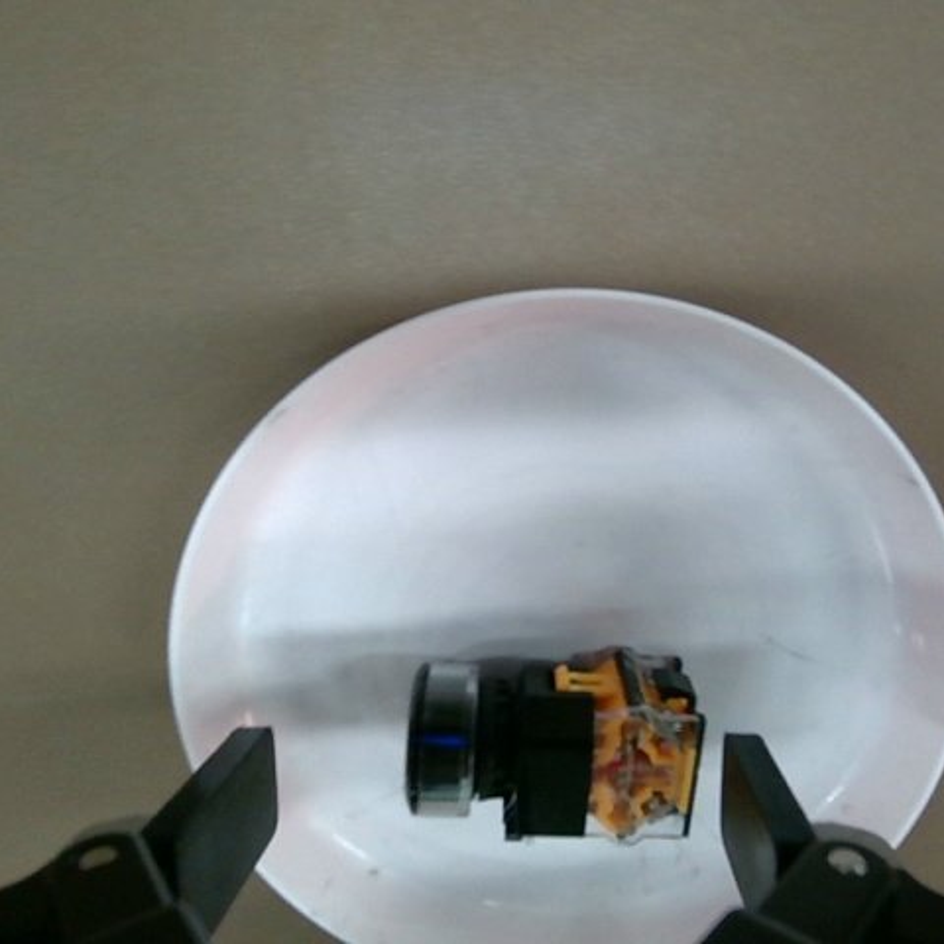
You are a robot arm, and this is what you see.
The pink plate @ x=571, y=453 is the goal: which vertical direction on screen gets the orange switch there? up
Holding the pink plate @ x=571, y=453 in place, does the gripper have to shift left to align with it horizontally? no
